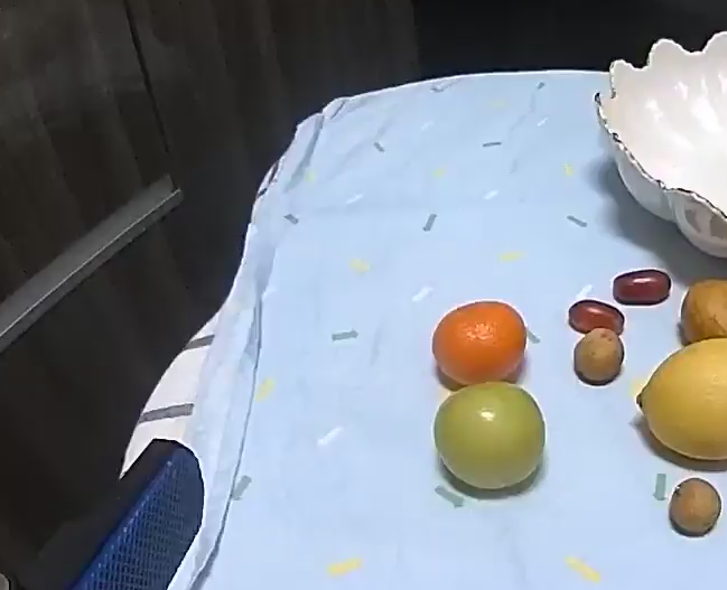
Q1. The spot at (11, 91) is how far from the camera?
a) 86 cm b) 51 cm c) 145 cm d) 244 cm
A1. b

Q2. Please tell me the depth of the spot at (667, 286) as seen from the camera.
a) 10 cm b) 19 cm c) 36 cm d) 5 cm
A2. c

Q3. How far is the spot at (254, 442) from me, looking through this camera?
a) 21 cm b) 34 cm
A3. b

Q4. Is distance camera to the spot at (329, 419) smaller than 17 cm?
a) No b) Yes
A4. a

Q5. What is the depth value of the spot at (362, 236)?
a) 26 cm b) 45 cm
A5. b

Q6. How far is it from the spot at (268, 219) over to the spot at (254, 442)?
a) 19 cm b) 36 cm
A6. a

